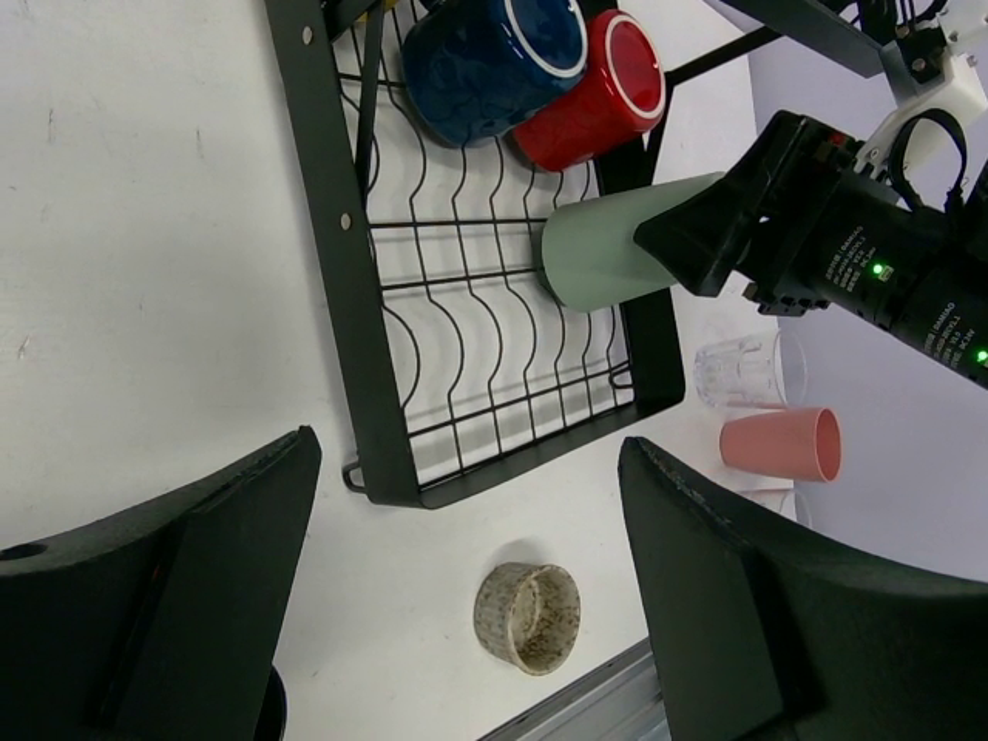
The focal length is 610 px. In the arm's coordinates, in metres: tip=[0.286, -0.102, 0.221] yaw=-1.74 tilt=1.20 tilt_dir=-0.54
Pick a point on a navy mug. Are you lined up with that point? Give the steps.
Navy mug: at (485, 62)
Spot straight below the gripper: (195, 458)
Offset right in the picture: about 0.107 m
Offset up in the picture: about 0.228 m
Picture right, in the arm's axes = (cos(yaw), sin(yaw)) = (cos(-1.74), sin(-1.74)) = (-0.168, -0.986)
Picture up, in the arm's axes = (-sin(yaw), cos(yaw)) = (0.986, -0.168)
Move = offset right * picture right + offset up * picture up = 0.107 * (-0.168, -0.986) + 0.228 * (0.986, -0.168) = (0.207, -0.144) m
Target = tip + move = (0.286, -0.102) + (0.207, -0.144) = (0.493, -0.246) m
Distance to move = sqrt(0.207^2 + (-0.144)^2) = 0.252 m
Lined up (within 0.02 m)? 0.252 >= 0.02, so no
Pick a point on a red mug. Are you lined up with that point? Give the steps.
Red mug: at (615, 104)
Spot straight below the gripper: (195, 458)
Offset right in the picture: about 0.203 m
Offset up in the picture: about 0.237 m
Picture right, in the arm's axes = (cos(yaw), sin(yaw)) = (cos(-1.74), sin(-1.74)) = (-0.168, -0.986)
Picture up, in the arm's axes = (-sin(yaw), cos(yaw)) = (0.986, -0.168)
Move = offset right * picture right + offset up * picture up = 0.203 * (-0.168, -0.986) + 0.237 * (0.986, -0.168) = (0.200, -0.240) m
Target = tip + move = (0.286, -0.102) + (0.200, -0.240) = (0.486, -0.342) m
Distance to move = sqrt(0.200^2 + (-0.240)^2) = 0.312 m
Lined up (within 0.02 m)? 0.312 >= 0.02, so no
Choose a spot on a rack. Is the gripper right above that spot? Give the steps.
Rack: at (474, 378)
Spot straight below the gripper: (195, 458)
Offset right in the picture: about 0.180 m
Offset up in the picture: about 0.063 m
Picture right, in the arm's axes = (cos(yaw), sin(yaw)) = (cos(-1.74), sin(-1.74)) = (-0.168, -0.986)
Picture up, in the arm's axes = (-sin(yaw), cos(yaw)) = (0.986, -0.168)
Move = offset right * picture right + offset up * picture up = 0.180 * (-0.168, -0.986) + 0.063 * (0.986, -0.168) = (0.032, -0.188) m
Target = tip + move = (0.286, -0.102) + (0.032, -0.188) = (0.318, -0.290) m
Distance to move = sqrt(0.032^2 + (-0.188)^2) = 0.191 m
Lined up (within 0.02 m)? 0.191 >= 0.02, so no
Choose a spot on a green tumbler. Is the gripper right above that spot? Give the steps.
Green tumbler: at (592, 261)
Spot straight below the gripper: (195, 458)
Offset right in the picture: about 0.231 m
Offset up in the picture: about 0.146 m
Picture right, in the arm's axes = (cos(yaw), sin(yaw)) = (cos(-1.74), sin(-1.74)) = (-0.168, -0.986)
Picture up, in the arm's axes = (-sin(yaw), cos(yaw)) = (0.986, -0.168)
Move = offset right * picture right + offset up * picture up = 0.231 * (-0.168, -0.986) + 0.146 * (0.986, -0.168) = (0.105, -0.252) m
Target = tip + move = (0.286, -0.102) + (0.105, -0.252) = (0.391, -0.354) m
Distance to move = sqrt(0.105^2 + (-0.252)^2) = 0.273 m
Lined up (within 0.02 m)? 0.273 >= 0.02, so no
